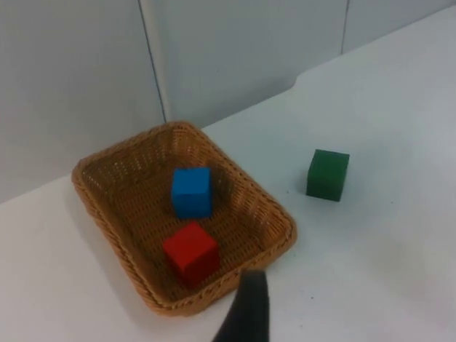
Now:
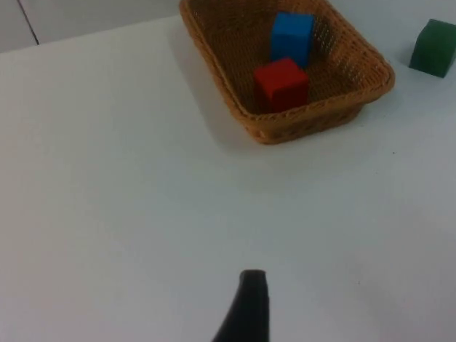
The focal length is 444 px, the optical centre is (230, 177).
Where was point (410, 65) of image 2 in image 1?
[307, 193]
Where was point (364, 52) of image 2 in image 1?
[263, 202]
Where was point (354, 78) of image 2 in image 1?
[259, 225]
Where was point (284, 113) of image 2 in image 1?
[200, 294]
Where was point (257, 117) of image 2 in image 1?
[173, 305]
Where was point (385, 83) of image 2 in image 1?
[288, 236]
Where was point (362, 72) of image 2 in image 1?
[266, 220]
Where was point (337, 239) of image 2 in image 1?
out of view
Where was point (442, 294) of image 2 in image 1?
out of view
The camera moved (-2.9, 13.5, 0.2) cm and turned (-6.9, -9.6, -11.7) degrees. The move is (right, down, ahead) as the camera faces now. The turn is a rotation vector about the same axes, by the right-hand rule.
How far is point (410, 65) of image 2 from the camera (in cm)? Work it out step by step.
Same point in image 1: (307, 193)
Lens distortion: small
With the camera's turn undone = (307, 193) rotated by (6.9, 9.6, 11.7) degrees = (387, 163)
Disparity in y = 163 - 65 = 98 px
Pixels from centre = 163 - 177 = -14 px
Depth = (focal length * move down - pixels from centre * move ahead) / disparity = (444 * 13.5 - (-14) * 0.2) / 98 = (5994 - (-2.8)) / 98 = 5996.8 / 98 = 61.2 cm
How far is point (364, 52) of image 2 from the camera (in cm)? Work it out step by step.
Same point in image 1: (263, 202)
Lens distortion: small
With the camera's turn undone = (263, 202) rotated by (6.9, 9.6, 11.7) degrees = (339, 163)
Disparity in y = 163 - 52 = 111 px
Pixels from centre = 163 - 177 = -14 px
Depth = (focal length * move down - pixels from centre * move ahead) / disparity = (444 * 13.5 - (-14) * 0.2) / 111 = (5994 - (-2.8)) / 111 = 5996.8 / 111 = 54.0 cm
